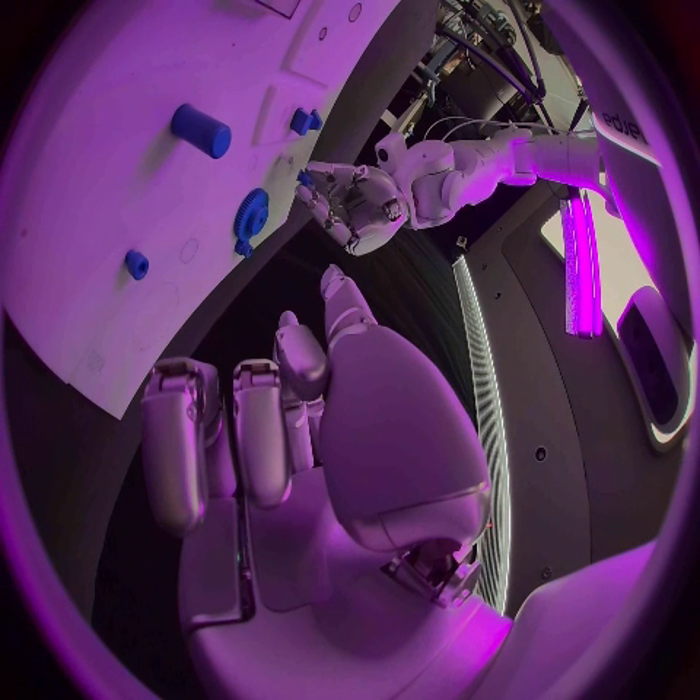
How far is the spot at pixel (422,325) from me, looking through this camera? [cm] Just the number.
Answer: 136.3
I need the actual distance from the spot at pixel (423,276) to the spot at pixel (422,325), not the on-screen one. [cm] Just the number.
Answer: 58.6
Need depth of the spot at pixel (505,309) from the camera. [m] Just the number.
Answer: 1.592
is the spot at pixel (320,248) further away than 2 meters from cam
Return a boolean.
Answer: false
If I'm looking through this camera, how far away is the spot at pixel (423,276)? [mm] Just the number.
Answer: 1728
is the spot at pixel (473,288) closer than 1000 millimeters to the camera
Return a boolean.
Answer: false
